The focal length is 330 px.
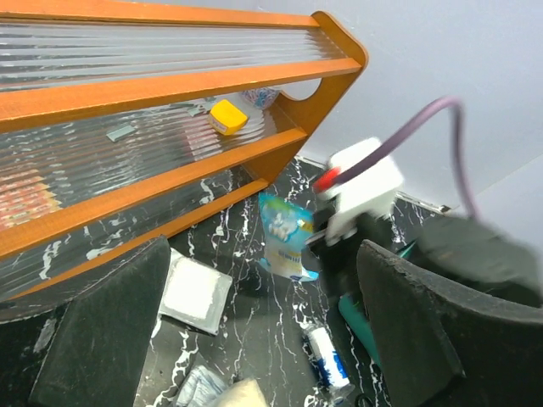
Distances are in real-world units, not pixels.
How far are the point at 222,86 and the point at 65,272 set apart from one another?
289mm

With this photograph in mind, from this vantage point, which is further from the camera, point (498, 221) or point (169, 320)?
point (498, 221)

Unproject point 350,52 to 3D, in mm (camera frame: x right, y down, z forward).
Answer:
(116, -209, 449)

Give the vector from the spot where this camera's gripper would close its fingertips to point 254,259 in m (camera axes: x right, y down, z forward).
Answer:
(-0.015, 0.070, 0.399)

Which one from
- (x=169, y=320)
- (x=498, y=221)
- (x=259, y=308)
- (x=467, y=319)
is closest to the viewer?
(x=467, y=319)

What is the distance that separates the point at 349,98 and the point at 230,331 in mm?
518

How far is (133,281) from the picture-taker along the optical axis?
0.111 m

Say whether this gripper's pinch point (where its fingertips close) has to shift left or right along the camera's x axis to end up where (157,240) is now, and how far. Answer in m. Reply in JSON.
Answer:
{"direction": "left", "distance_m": 0.044}

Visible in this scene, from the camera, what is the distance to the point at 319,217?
0.956ft

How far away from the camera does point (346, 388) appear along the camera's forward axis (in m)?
0.481

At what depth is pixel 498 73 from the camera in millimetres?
666

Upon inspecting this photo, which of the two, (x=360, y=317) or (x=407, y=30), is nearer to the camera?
(x=360, y=317)

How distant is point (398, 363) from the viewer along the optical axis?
103 mm

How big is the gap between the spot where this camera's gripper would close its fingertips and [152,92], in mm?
136

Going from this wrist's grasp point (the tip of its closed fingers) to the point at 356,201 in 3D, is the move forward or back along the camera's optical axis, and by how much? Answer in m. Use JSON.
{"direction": "forward", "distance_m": 0.093}

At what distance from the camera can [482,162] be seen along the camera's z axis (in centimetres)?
85.5

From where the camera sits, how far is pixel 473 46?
24.45 inches

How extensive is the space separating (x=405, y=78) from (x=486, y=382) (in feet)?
2.337

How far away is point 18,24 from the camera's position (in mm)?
197

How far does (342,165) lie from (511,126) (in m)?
0.757

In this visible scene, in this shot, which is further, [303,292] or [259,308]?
[303,292]

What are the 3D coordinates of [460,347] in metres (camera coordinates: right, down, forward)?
(0.041, 0.030, 0.070)

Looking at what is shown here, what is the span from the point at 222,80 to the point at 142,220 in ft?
0.961

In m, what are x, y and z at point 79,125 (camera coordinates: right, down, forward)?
(-0.193, -0.084, 0.343)

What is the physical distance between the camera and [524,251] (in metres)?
0.188

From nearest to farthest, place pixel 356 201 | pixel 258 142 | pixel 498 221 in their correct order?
pixel 356 201 < pixel 258 142 < pixel 498 221

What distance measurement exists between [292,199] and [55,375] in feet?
2.026
